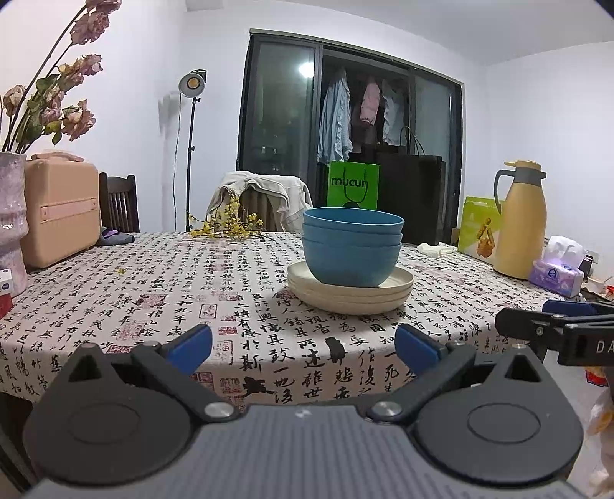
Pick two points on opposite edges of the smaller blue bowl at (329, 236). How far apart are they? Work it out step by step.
Physical size ~ 13.3 cm
Opposite edges: (303, 232), (399, 243)
Size in the image = sqrt((399 - 303)**2 + (243 - 232)**2) = 97 px
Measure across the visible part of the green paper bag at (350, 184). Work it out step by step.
Physical size ~ 17.7 cm
Opposite edges: (328, 183), (378, 187)
Size in the image = sqrt((378 - 328)**2 + (187 - 183)**2) = 50 px
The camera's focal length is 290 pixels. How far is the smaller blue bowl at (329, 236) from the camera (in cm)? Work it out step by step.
Distance = focal length * physical size / size in the image = 290 * 13.3 / 97 = 39.8 cm
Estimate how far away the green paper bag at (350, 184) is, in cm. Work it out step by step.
Distance = focal length * physical size / size in the image = 290 * 17.7 / 50 = 102.7 cm
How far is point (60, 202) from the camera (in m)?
0.469
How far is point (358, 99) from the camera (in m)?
2.948
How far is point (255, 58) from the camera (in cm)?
209.4
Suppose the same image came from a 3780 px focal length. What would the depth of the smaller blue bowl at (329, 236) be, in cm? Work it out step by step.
Distance = focal length * physical size / size in the image = 3780 * 13.3 / 97 = 518.3 cm
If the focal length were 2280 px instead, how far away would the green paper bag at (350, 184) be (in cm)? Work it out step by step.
Distance = focal length * physical size / size in the image = 2280 * 17.7 / 50 = 807.1 cm
